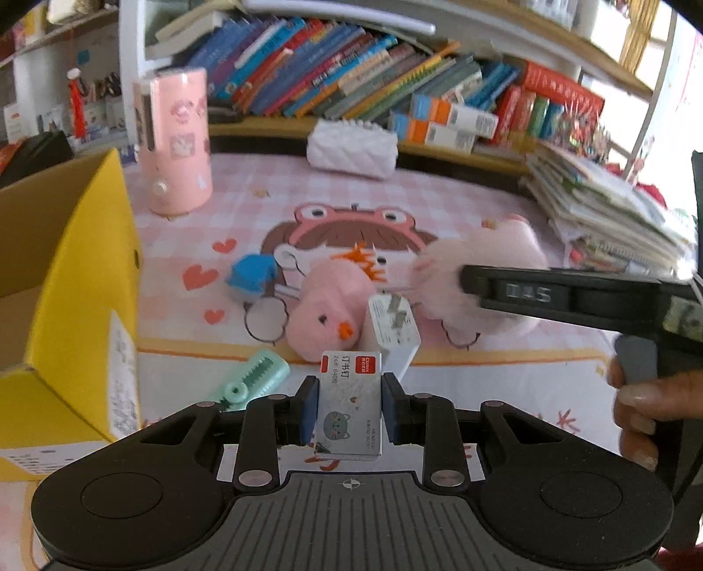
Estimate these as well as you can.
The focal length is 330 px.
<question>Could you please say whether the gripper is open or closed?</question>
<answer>Closed around a small box</answer>
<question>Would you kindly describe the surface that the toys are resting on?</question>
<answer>They are on a desk covered with a pink checked mat that has a cartoon printed on it.</answer>
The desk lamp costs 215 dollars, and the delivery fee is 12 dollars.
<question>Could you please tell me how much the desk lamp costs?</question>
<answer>The desk lamp costs 215 dollars.</answer>
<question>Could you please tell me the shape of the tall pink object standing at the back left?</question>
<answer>A cylinder</answer>
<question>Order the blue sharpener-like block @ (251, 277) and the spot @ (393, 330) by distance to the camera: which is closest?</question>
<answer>spot @ (393, 330)</answer>
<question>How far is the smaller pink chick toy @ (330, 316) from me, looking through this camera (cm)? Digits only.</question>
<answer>20.4</answer>
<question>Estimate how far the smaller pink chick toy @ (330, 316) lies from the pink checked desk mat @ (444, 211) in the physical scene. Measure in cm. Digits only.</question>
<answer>27.7</answer>
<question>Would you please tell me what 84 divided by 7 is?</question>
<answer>It is 12</answer>
